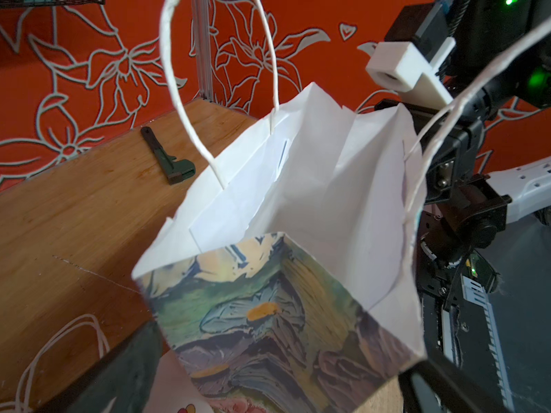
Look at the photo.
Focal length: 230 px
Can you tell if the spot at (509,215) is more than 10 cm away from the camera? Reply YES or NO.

YES

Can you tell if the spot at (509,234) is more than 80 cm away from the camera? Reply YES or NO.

NO

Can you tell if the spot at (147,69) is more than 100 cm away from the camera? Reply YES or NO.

NO

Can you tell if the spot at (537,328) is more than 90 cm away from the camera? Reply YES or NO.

NO

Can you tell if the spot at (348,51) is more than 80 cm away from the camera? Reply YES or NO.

NO

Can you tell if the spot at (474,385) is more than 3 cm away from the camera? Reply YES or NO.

YES

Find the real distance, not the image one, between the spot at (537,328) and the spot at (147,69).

95.5 cm

